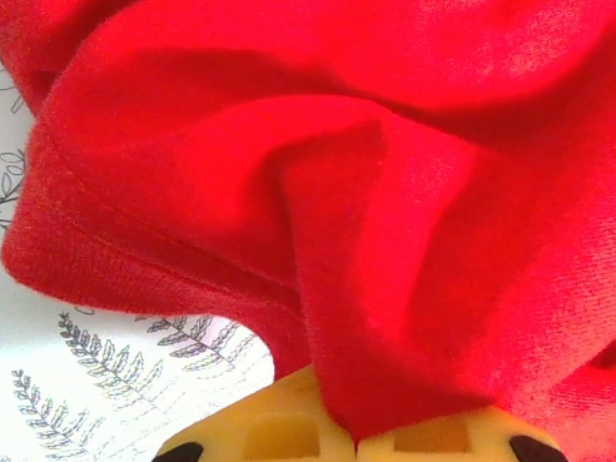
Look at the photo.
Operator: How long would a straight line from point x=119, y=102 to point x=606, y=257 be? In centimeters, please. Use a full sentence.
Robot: Taking depth into account, point x=119, y=102 and point x=606, y=257 are 8.0 cm apart.
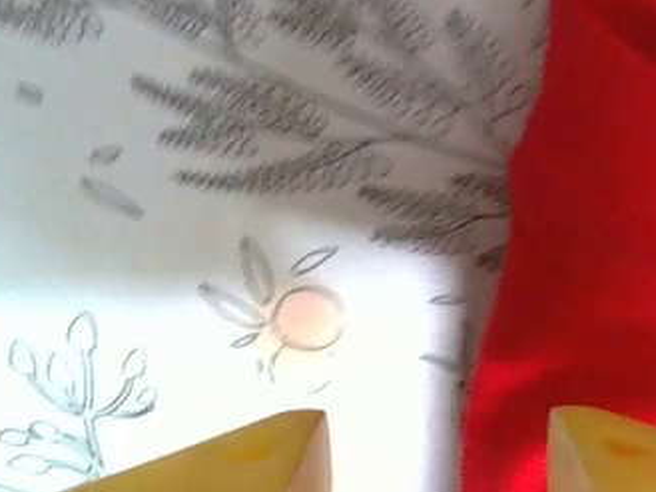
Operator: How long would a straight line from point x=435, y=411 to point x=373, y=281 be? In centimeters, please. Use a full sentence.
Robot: Taking depth into account, point x=435, y=411 and point x=373, y=281 are 2.4 cm apart.
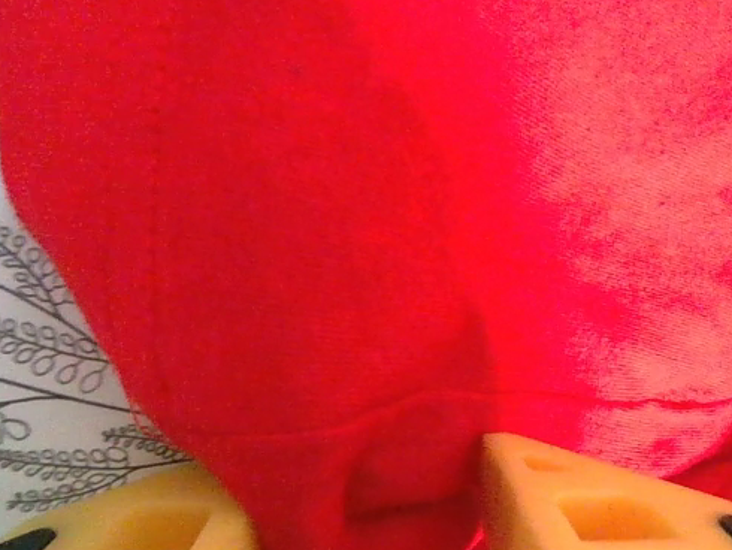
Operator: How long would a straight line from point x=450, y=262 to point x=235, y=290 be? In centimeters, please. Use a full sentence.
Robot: Taking depth into account, point x=450, y=262 and point x=235, y=290 are 3.4 cm apart.
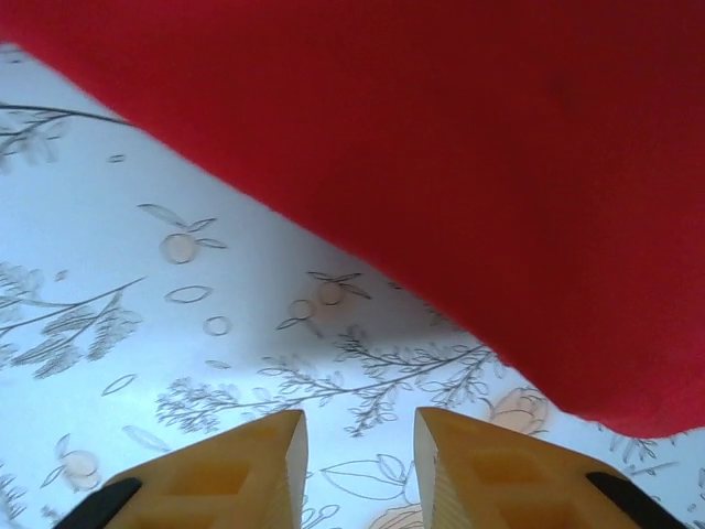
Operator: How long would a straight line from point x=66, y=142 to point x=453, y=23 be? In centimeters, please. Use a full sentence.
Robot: Taking depth into account, point x=66, y=142 and point x=453, y=23 are 9.3 cm apart.
